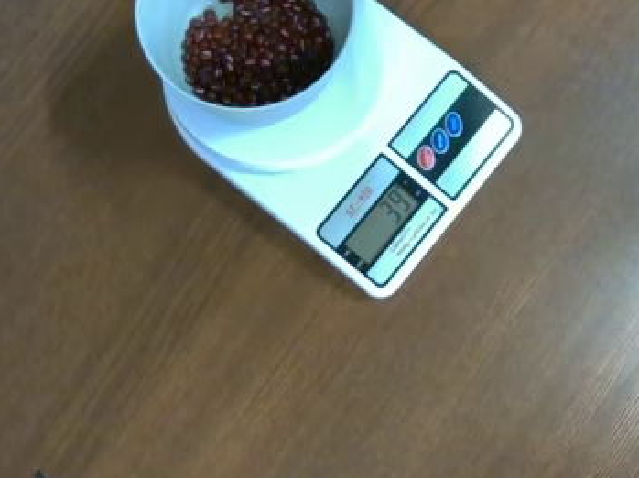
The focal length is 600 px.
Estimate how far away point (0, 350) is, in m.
0.386
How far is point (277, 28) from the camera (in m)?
0.362
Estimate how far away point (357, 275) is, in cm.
37.4
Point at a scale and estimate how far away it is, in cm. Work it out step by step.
Position in the image: (367, 169)
Edge pixels: (264, 208), (409, 28)
Apparent size = sqrt((409 - 264)^2 + (208 - 28)^2) = 231 px
Physical size: about 15.1 cm
Depth = focal length * physical size / apparent size = 600 * 15.1 / 231 = 39.2 cm
